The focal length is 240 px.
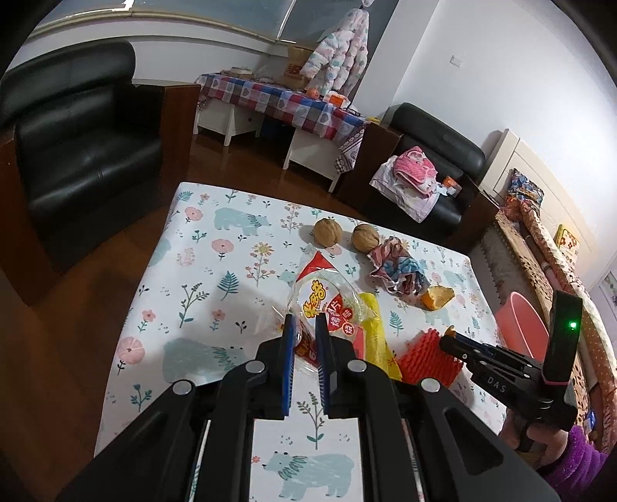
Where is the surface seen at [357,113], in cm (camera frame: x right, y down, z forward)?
(32.6, -94.4, 127.5)

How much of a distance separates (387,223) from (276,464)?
1.411 metres

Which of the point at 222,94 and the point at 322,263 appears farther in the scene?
the point at 222,94

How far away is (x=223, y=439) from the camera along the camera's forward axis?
4.5 centimetres

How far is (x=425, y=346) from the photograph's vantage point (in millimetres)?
214

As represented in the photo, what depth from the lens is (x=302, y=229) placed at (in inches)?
11.66

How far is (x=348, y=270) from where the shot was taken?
274 millimetres

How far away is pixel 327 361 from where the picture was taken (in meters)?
0.081

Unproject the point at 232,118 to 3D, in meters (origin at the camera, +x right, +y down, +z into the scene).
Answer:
(-0.534, -1.035, 1.435)

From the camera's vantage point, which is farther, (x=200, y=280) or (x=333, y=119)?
(x=333, y=119)

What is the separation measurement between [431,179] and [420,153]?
0.868 ft

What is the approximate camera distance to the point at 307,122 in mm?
1242

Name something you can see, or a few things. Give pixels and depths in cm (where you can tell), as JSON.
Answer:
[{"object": "clear snack wrapper", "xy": [328, 305]}, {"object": "floral table", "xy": [216, 270], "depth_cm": 21.2}]

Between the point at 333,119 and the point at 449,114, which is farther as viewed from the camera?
the point at 449,114

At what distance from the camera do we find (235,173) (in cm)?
134.7

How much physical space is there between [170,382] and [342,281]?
0.463ft

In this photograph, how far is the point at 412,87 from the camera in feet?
4.503

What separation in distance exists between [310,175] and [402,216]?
0.704 meters
